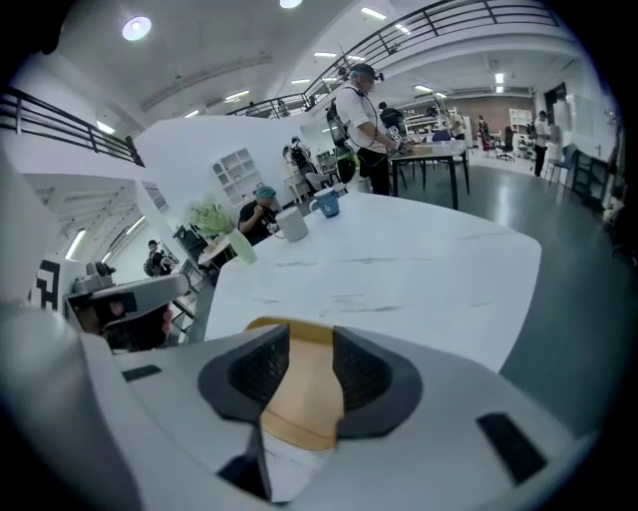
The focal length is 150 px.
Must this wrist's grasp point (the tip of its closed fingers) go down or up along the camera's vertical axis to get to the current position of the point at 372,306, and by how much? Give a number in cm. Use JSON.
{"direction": "down", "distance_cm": 2.8}

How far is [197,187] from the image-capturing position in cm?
272.9

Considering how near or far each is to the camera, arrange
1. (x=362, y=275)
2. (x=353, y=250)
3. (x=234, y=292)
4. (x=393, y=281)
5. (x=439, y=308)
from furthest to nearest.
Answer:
1. (x=234, y=292)
2. (x=353, y=250)
3. (x=362, y=275)
4. (x=393, y=281)
5. (x=439, y=308)

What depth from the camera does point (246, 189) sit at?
130.49 inches

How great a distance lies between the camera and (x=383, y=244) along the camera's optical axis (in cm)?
31.6

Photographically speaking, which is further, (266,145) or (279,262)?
(266,145)

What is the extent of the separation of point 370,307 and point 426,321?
3.26 inches

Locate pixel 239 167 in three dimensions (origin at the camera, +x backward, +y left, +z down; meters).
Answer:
(-3.066, 1.661, -2.062)

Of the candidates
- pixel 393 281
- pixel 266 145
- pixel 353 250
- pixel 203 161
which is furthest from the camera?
pixel 266 145

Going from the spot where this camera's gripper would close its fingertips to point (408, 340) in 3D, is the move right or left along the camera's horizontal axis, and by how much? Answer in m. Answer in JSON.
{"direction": "right", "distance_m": 0.131}

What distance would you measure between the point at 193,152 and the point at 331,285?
4.110 meters

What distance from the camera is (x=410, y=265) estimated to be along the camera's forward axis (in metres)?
0.240

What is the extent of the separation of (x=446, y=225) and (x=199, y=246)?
271.8cm

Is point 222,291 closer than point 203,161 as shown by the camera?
Yes

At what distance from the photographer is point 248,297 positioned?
1.180 feet

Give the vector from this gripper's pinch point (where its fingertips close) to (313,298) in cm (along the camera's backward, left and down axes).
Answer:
(-17.1, -1.3, 3.1)

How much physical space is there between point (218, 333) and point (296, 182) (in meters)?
4.105

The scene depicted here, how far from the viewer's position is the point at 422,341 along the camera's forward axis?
145 mm

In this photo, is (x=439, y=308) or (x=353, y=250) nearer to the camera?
(x=439, y=308)

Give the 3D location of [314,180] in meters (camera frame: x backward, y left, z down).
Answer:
(-2.036, -0.062, -1.074)

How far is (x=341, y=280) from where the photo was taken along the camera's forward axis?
285 millimetres

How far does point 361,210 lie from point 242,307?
469 mm

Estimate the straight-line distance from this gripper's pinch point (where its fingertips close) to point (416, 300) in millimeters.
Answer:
184

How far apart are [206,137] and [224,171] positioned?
93.8 centimetres

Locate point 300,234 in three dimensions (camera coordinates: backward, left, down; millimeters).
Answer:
(-489, 32, -67)

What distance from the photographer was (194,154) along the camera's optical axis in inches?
96.94

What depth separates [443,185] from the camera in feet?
6.138
